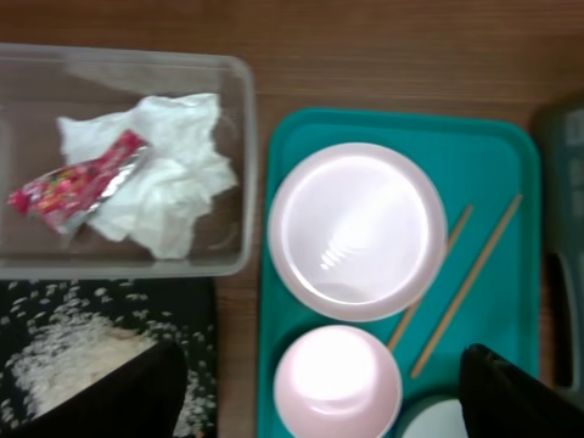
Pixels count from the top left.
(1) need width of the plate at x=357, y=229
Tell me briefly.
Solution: 19.2 centimeters wide.
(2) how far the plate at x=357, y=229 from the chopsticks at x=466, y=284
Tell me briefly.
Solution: They're about 13.8 centimeters apart.
